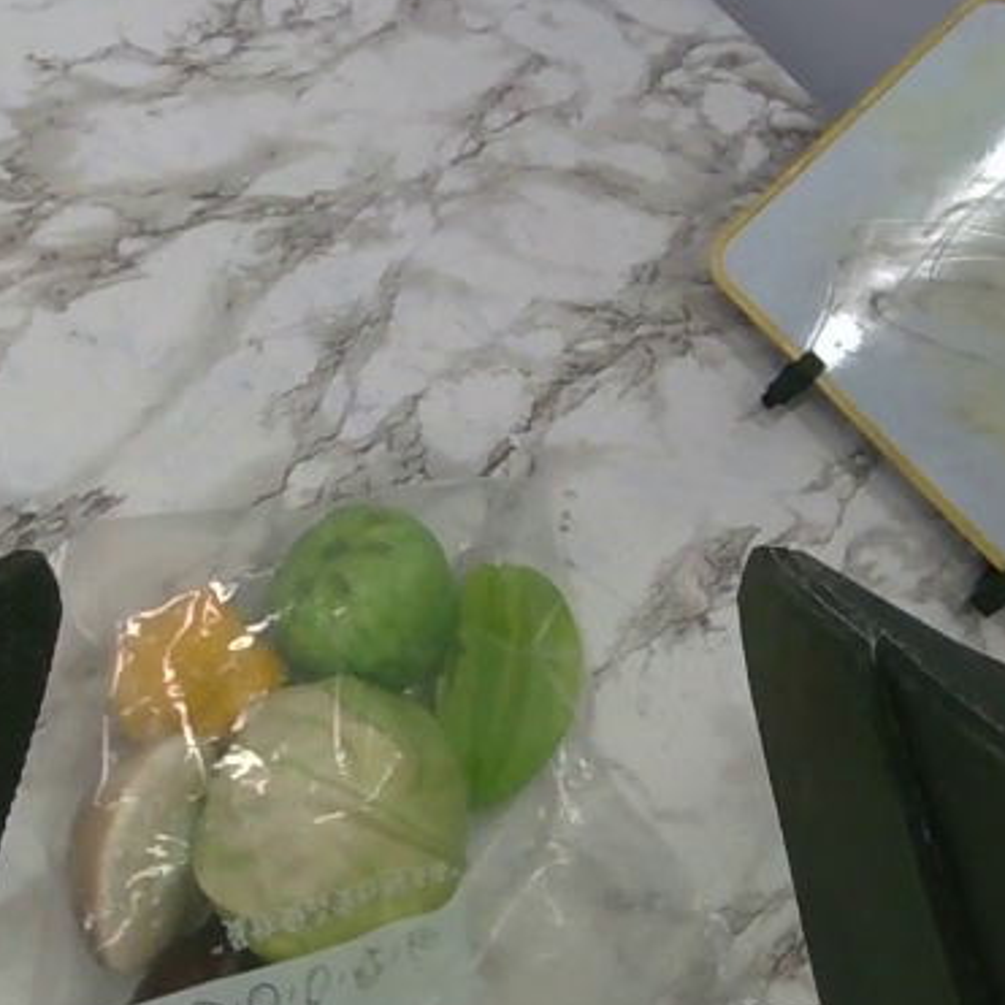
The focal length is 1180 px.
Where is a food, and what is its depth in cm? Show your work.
Position in the image: (513, 681)
Endpoints: (482, 804), (537, 572)
Size in pixels = √((537 − 482)² + (804 − 572)²) = 238 px
Physical size ≈ 9.2 cm
Depth = focal length × physical size ÷ size in pixels = 1180 × 9.2 ÷ 238 = 45.6 cm
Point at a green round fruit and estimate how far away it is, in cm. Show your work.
Position in the image: (361, 594)
Endpoints: (272, 597), (451, 597)
Size in pixels = 451 − 272 = 179 px
Physical size ≈ 6.8 cm
Depth = focal length × physical size ÷ size in pixels = 1180 × 6.8 ÷ 179 = 44.8 cm
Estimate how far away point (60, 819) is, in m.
0.422
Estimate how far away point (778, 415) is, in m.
0.633
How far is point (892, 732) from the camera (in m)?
0.101
